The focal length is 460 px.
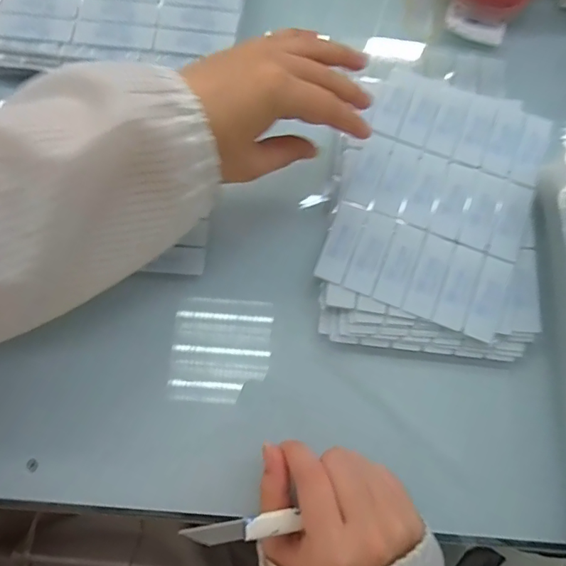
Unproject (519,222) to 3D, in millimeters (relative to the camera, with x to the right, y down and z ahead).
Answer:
(172, -44, 337)

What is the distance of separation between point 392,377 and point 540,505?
118 millimetres

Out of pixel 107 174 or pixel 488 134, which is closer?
pixel 107 174

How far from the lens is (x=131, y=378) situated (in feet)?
1.103

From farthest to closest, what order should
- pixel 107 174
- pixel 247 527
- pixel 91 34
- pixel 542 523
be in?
pixel 91 34, pixel 542 523, pixel 247 527, pixel 107 174

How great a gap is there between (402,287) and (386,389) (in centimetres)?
7.5

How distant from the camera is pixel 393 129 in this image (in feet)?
1.154

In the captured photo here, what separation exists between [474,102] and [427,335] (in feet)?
0.618

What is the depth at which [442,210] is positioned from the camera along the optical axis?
1.100 ft

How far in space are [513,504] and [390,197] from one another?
0.722ft

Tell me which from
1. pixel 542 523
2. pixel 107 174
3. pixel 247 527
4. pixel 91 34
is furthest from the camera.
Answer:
pixel 91 34

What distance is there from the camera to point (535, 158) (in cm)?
35.0

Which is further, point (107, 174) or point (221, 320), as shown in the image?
point (221, 320)

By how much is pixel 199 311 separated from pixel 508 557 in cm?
58.9

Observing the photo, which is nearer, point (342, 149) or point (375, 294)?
point (375, 294)

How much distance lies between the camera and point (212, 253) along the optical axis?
332mm

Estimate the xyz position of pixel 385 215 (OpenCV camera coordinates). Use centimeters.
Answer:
(7.4, -4.9, 33.2)

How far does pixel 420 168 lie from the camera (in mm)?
344

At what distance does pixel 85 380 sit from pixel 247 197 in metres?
0.180

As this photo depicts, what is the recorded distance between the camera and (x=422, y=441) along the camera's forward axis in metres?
0.316

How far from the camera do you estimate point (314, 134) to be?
0.358 meters

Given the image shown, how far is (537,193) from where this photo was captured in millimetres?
344

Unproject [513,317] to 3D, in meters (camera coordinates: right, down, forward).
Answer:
(0.160, 0.024, 0.321)
